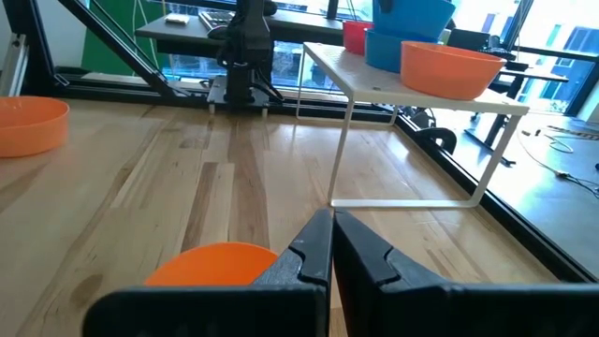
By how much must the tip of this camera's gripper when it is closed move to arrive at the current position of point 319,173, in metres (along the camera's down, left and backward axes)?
(-0.015, -0.011, -0.359)

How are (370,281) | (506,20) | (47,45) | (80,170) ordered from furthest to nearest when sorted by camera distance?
(506,20) > (47,45) > (80,170) > (370,281)

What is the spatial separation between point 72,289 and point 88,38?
2985mm

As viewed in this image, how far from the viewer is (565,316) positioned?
0.121 ft

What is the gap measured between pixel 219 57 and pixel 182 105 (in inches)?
4.78

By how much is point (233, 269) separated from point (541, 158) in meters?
3.33

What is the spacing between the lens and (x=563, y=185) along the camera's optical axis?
2.33m

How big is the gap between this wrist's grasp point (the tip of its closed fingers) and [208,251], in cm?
17.1

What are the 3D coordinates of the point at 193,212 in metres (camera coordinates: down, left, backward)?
(0.047, 0.129, -0.353)

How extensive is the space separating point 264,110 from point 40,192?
0.39 meters

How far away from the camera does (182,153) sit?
18.23 inches

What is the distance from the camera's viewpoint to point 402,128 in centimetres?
67.9

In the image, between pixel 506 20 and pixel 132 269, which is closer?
pixel 132 269

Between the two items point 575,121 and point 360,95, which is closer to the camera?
point 360,95

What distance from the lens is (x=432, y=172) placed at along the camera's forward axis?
52.3 centimetres

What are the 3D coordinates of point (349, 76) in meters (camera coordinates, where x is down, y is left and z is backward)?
(-0.116, -0.054, -0.378)

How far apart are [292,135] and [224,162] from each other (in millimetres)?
161

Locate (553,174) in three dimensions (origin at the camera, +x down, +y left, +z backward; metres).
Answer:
(0.027, -2.030, -2.501)

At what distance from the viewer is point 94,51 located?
8.289 feet

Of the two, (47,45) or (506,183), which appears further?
(506,183)

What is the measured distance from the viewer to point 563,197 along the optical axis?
7.096 ft

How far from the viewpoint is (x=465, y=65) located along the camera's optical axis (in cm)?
32.7

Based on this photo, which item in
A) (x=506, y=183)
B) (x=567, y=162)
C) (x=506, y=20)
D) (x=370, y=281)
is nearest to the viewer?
(x=370, y=281)

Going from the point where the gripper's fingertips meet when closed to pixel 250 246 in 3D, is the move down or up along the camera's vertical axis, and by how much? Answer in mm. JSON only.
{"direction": "down", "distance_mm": 44}

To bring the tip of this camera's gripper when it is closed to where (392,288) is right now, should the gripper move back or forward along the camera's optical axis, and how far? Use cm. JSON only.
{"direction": "back", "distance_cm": 5.2}

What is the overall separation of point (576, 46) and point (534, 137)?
130.0 centimetres

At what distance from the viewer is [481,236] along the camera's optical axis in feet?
1.27
